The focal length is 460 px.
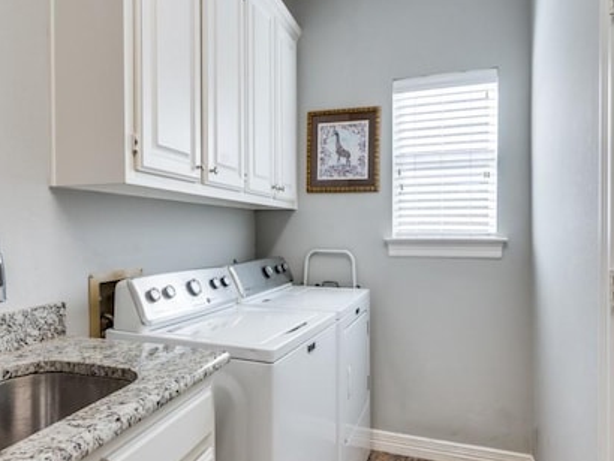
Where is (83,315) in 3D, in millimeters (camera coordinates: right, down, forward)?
(-750, 284, 1477)

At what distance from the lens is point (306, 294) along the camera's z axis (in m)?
2.38

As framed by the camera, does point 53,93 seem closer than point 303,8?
Yes

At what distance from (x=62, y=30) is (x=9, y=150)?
409 mm

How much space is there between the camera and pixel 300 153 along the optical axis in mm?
2794

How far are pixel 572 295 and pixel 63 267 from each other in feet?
5.65

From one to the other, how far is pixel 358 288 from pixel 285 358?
4.44 ft

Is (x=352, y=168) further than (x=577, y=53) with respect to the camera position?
Yes

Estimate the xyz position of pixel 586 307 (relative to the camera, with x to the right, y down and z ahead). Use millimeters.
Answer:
(885, 249, 1482)

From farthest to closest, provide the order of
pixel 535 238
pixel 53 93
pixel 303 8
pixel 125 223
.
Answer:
pixel 303 8 > pixel 535 238 > pixel 125 223 > pixel 53 93

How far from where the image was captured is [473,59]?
253cm

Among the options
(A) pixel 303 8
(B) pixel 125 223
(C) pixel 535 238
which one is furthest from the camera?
(A) pixel 303 8

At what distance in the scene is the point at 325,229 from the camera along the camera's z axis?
9.03 feet

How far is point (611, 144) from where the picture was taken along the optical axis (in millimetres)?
1286

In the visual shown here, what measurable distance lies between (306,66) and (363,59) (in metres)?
0.34

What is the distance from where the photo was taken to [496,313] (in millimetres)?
2449

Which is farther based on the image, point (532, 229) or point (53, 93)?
point (532, 229)

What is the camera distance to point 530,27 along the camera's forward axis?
2427 mm

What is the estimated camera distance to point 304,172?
9.12 ft

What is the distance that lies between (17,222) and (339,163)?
71.6 inches

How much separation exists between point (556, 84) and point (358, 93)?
1113 millimetres

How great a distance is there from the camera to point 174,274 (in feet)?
5.74

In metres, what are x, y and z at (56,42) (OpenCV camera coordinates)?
(-0.76, -0.57, 1.38)
